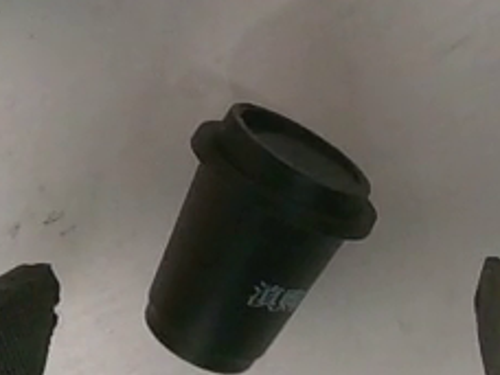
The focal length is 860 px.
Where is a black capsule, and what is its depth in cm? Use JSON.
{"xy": [257, 235], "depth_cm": 14.9}
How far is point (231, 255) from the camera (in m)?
0.151
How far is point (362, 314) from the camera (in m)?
0.177
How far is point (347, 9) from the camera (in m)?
0.174
